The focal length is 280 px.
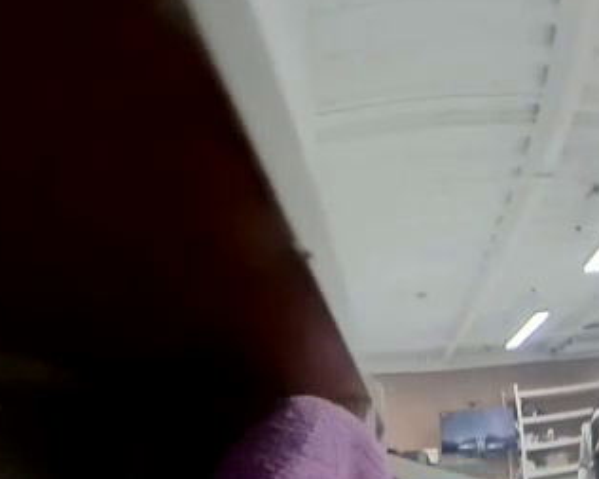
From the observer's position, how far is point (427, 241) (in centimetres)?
257.6

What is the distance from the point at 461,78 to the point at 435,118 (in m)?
0.286

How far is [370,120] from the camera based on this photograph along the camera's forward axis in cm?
174.0

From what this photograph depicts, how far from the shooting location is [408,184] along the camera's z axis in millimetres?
2097

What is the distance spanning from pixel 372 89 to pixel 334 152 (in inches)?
18.55

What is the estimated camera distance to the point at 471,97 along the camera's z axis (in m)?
1.542

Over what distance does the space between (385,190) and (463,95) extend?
0.841 metres

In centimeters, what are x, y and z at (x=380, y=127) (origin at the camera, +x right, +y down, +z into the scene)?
(49.0, -70.3, 177.4)

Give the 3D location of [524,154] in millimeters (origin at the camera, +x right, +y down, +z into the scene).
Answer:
(1534, -671, 1758)

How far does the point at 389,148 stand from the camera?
1.884 meters

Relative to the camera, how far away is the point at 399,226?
244.3 centimetres

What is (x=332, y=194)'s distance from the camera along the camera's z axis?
2214 mm

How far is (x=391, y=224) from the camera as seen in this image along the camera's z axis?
2.436 m

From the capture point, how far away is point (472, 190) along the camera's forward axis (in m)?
2.072

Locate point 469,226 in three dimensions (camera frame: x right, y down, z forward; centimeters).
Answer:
(147.6, -17.2, 237.3)
